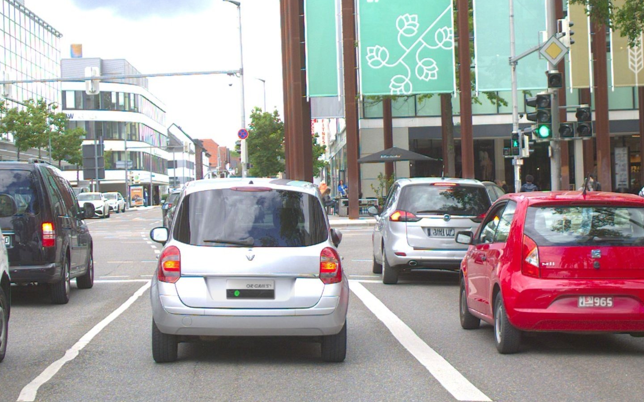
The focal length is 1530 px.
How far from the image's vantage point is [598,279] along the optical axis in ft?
43.4

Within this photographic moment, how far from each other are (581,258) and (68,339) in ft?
17.0

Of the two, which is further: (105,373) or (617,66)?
(617,66)

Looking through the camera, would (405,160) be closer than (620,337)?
No

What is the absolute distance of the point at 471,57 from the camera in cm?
6169

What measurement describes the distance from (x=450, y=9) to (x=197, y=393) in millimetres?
48169

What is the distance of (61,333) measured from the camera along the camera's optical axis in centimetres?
1588

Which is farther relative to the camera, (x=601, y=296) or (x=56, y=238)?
(x=56, y=238)

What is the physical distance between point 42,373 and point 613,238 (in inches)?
195

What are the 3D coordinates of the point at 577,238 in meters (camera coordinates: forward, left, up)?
(13.42, -2.23, -0.32)

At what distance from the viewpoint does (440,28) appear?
58.2m

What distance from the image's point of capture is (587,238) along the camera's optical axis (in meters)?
13.5

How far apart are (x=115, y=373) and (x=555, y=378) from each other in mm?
3508

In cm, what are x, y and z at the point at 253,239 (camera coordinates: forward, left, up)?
(1239, 55, -31)

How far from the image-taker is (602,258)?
1323 cm

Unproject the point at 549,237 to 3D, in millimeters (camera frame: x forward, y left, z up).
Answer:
(13340, -1972, -316)

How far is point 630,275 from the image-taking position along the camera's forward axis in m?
13.2

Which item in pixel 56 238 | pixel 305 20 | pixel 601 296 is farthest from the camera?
pixel 305 20

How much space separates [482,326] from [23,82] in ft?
146

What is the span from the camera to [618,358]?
13.7m

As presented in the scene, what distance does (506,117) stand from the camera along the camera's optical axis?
7539cm

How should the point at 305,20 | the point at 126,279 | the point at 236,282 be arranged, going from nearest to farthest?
1. the point at 236,282
2. the point at 126,279
3. the point at 305,20

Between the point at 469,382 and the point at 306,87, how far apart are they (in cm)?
4625
